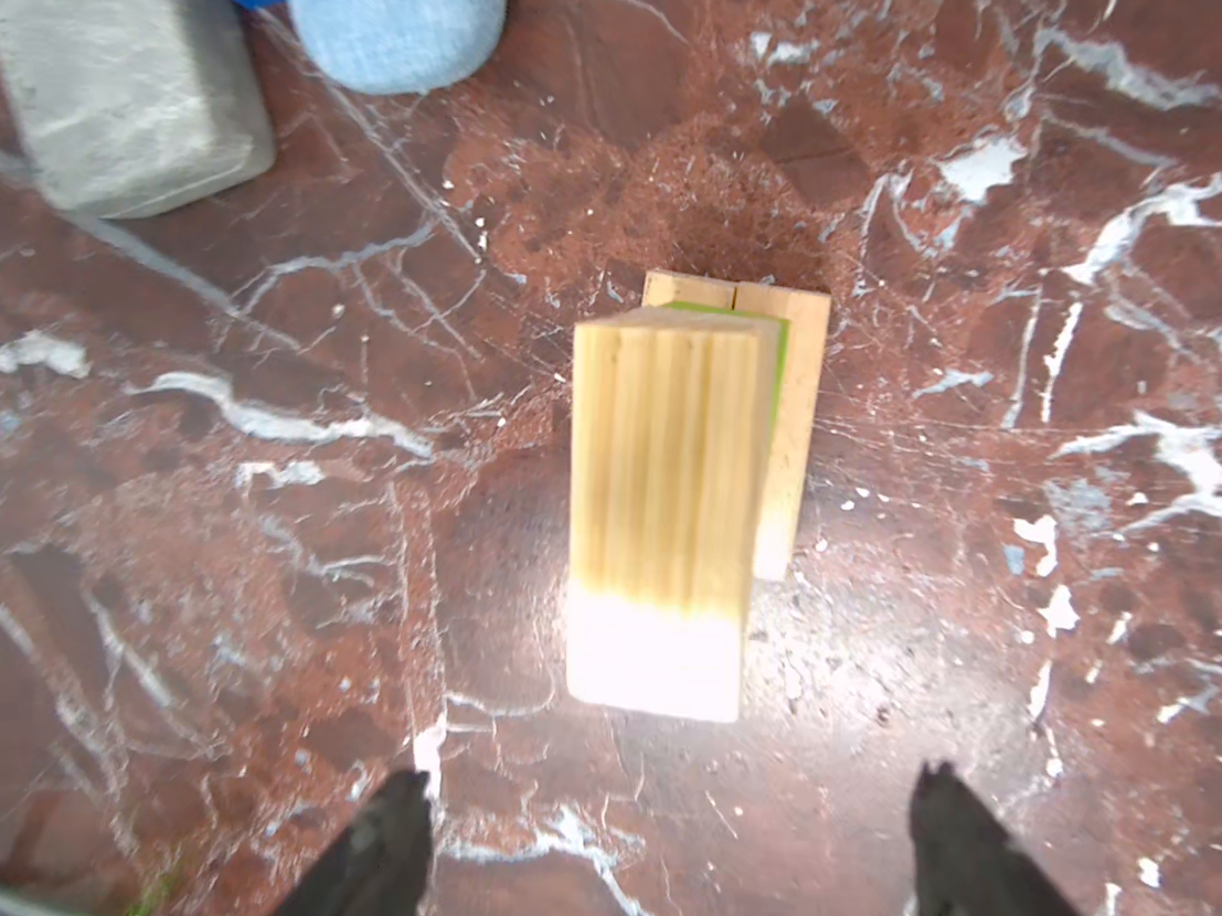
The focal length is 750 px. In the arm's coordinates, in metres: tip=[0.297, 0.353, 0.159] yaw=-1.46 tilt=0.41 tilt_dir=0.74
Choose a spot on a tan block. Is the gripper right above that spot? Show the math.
Tan block: at (667, 458)
Going straight down, the gripper lands at: (698, 682)
Offset right in the picture ≈ -0.005 m
Offset up in the picture ≈ 0.035 m
Picture right, in the arm's axes = (cos(yaw), sin(yaw)) = (cos(-1.46), sin(-1.46)) = (0.111, -0.994)
Picture up, in the arm's axes = (-sin(yaw), cos(yaw)) = (0.994, 0.111)
Move = offset right * picture right + offset up * picture up = -0.005 * (0.111, -0.994) + 0.035 * (0.994, 0.111) = (0.034, 0.009) m
Goal = tip + move = (0.297, 0.353) + (0.034, 0.009) = (0.331, 0.362) m
Length of the move = sqrt(0.034^2 + 0.009^2) = 0.035 m
Lined up (within 0.02 m)? 0.035 >= 0.02, so no
